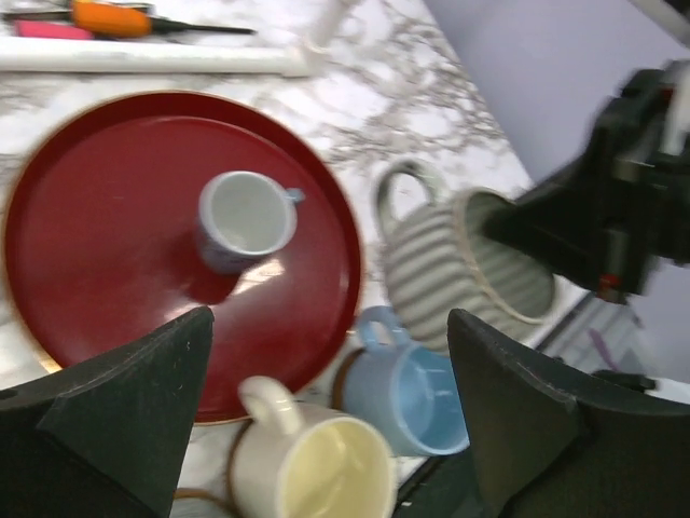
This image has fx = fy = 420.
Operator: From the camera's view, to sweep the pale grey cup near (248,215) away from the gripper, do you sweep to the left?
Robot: yes
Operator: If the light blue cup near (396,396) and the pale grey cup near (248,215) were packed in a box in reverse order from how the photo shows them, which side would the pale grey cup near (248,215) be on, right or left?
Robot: right
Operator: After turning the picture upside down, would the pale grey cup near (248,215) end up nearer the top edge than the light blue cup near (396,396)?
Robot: no
